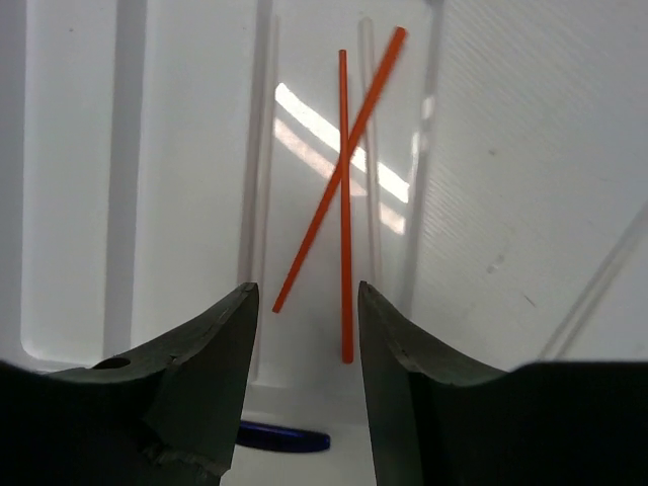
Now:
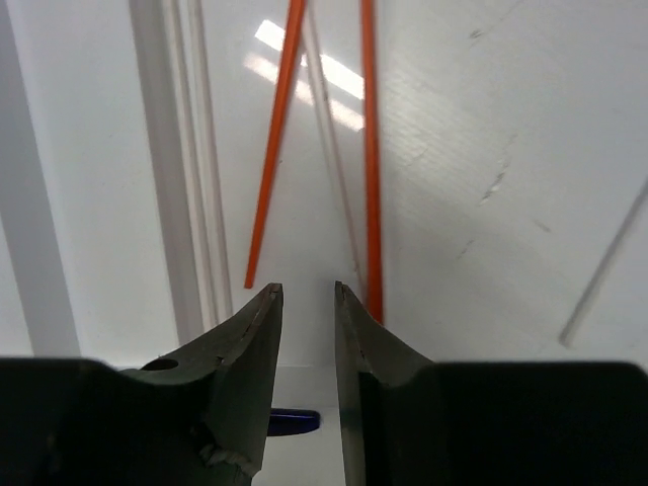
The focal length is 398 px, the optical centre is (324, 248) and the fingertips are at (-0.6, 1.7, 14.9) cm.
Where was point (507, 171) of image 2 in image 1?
[507, 254]
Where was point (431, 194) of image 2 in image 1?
[447, 264]
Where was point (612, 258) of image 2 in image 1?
[579, 332]
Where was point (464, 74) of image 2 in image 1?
[482, 179]
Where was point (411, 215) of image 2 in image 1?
[429, 278]
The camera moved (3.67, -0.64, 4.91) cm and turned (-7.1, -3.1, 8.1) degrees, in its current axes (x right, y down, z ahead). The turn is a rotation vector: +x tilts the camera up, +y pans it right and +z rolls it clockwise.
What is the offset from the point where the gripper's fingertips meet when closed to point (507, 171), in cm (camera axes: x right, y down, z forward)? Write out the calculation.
In image 1: (507, 254)
Lens distortion: small
Without the rotation = (507, 254) rotated by (7.1, 3.1, -8.1) degrees = (531, 176)
Shift in x = 531 - 507 = 24 px
Pixels from centre = 531 - 324 = 207 px
Depth = (focal length * move right - pixels from centre * move ahead) / shift = (398 * 3.67 - 207 * 4.91) / 24 = (1460.66 - 1016.37) / 24 = 444.29 / 24 = 18.5 cm
Right of the camera = (x - centre x) * depth / focal length = (507 - 324) * 18.5 / 398 = 8.5 cm
Down from the camera = (y - centre y) * depth / focal length = (171 - 248) * 18.5 / 398 = -3.6 cm
Offset = (right, down, depth) - fingertips = (8.5, -3.6, 18.5) - (-0.6, 1.7, 14.9) = (9.1, -5.3, 3.6) cm
Between the fingers? no
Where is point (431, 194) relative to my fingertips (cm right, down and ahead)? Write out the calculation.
In image 1: (447, 264)
Lens distortion: small
Without the rotation = (447, 264) rotated by (7.1, 3.1, -8.1) degrees = (469, 195)
Shift in x = 469 - 431 = 38 px
Pixels from centre = 469 - 324 = 145 px
Depth = (focal length * move right - pixels from centre * move ahead) / shift = (398 * 3.67 - 145 * 4.91) / 38 = (1460.66 - 711.95) / 38 = 748.71 / 38 = 19.7 cm
Right of the camera = (x - centre x) * depth / focal length = (431 - 324) * 19.7 / 398 = 5.3 cm
Down from the camera = (y - centre y) * depth / focal length = (194 - 248) * 19.7 / 398 = -2.7 cm
Offset = (right, down, depth) - fingertips = (5.3, -2.7, 19.7) - (-0.6, 1.7, 14.9) = (5.9, -4.4, 4.8) cm
Between the fingers? no
